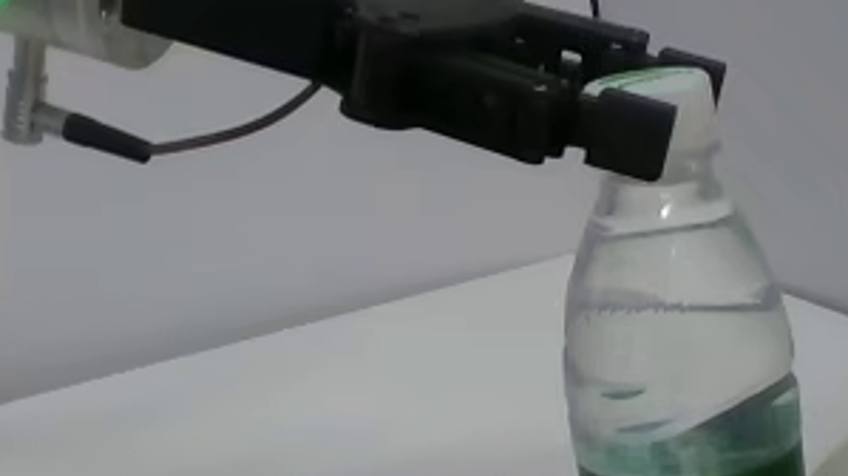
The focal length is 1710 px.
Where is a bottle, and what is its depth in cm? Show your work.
Pixel: (684, 400)
Endpoints: (571, 426), (799, 401)
Size in the image = √((799 − 571)² + (426 − 401)²) = 229 px
Physical size ≈ 5.9 cm
Depth = focal length × physical size / size in the image = 1710 × 5.9 / 229 = 44.1 cm
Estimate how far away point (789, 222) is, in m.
0.825
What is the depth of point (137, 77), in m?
0.850
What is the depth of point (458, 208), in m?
0.933
